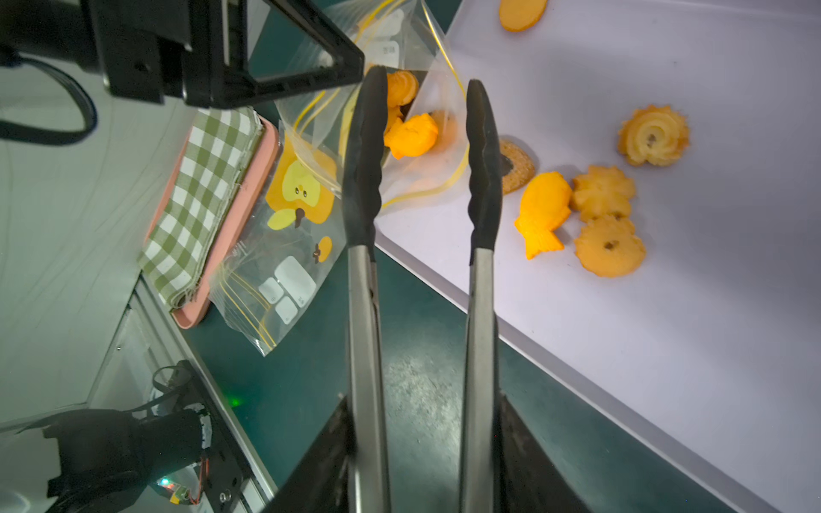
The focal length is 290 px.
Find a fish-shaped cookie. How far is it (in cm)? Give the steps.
Pixel: (542, 213)
Edge pixels: (520, 211), (565, 220)
Apparent size = √((565 − 520)² + (220 − 211)²) = 46 px
Real size ≈ 3.3 cm
Distance = focal length × real size ÷ apparent size = 290 × 3.3 ÷ 46 = 20.8 cm
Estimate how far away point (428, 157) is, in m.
0.29
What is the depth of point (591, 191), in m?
0.21
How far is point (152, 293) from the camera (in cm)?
50.1
